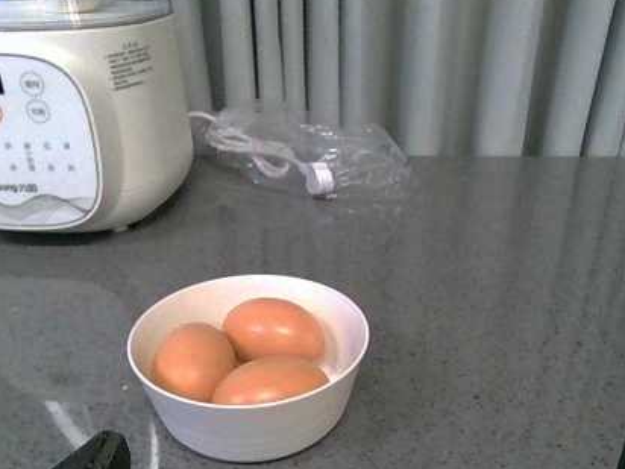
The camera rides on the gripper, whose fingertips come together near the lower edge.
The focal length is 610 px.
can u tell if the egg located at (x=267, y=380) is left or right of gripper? left
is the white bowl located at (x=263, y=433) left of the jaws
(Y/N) Y.
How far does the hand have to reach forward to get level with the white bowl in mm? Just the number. 125
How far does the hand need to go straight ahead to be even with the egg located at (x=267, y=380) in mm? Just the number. 142
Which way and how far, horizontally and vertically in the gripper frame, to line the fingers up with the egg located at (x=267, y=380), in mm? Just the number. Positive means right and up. [-29, -91]
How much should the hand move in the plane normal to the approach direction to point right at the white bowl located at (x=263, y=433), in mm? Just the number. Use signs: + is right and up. [-30, -107]
